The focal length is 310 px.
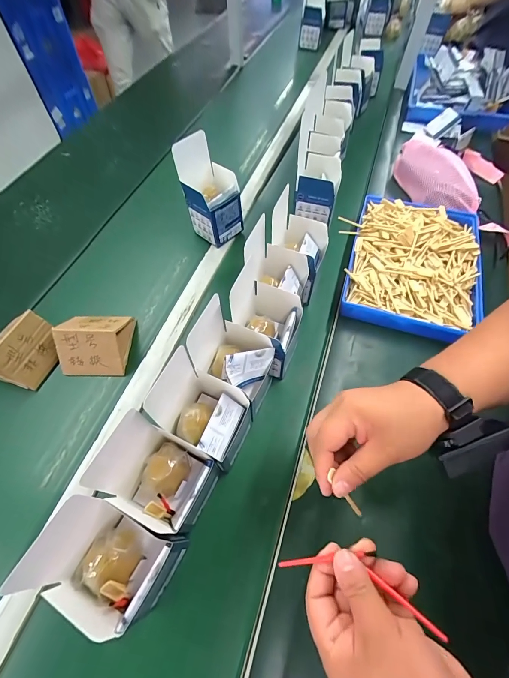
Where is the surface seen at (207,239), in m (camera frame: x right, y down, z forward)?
(-0.102, -0.216, 0.682)

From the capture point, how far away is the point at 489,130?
84.7 cm

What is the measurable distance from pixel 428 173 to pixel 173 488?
821mm

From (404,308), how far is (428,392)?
0.956 ft

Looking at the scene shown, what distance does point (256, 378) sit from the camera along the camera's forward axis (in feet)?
1.463

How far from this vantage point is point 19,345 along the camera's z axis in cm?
48.4

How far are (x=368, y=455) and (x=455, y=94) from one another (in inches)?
45.77

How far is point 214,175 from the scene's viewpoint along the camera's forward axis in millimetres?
630

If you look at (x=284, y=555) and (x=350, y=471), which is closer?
(x=350, y=471)

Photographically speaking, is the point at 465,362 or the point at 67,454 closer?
the point at 465,362

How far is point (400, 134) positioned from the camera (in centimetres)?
93.0

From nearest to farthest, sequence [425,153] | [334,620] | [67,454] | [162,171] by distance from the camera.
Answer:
[334,620], [67,454], [162,171], [425,153]

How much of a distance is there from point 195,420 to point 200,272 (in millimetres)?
352

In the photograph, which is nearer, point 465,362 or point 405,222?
point 465,362

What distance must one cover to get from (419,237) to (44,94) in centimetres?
211.6

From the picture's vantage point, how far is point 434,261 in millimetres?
573

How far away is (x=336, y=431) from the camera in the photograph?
0.288m

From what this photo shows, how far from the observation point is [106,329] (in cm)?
49.6

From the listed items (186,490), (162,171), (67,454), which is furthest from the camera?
(162,171)

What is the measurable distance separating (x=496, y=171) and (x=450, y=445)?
0.821 m

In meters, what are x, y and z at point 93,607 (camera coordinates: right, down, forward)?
(-0.158, 0.264, 0.307)

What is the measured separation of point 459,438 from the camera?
285 millimetres

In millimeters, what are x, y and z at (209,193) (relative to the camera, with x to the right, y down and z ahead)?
(-90, -291, 627)
